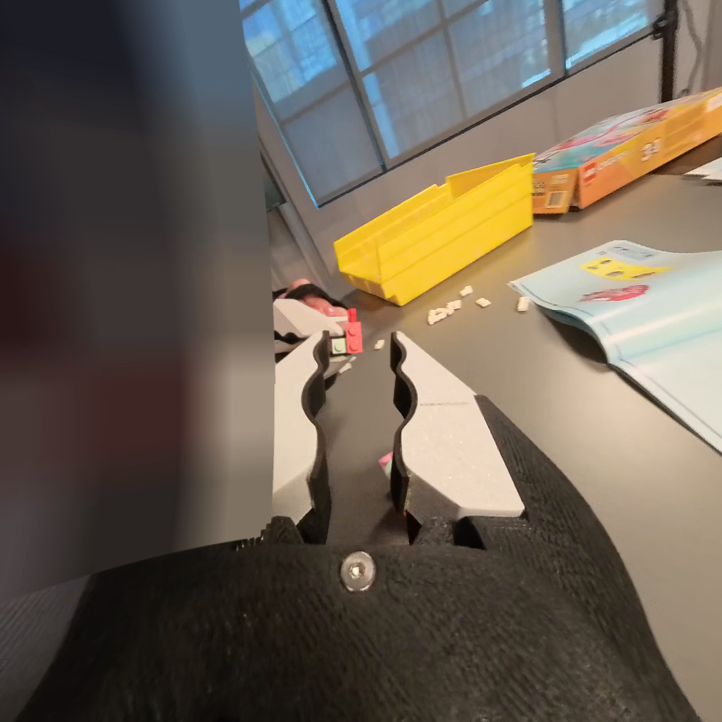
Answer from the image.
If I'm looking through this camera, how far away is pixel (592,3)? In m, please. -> It's roughly 2.200 m from the lens.
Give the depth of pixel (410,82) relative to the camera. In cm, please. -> Roughly 243.0 cm from the viewpoint.
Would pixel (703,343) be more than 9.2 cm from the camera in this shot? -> Yes
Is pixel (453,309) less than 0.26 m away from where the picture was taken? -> No
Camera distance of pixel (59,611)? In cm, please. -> Approximately 19.2 cm.
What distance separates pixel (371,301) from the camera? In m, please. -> That's 0.538 m.
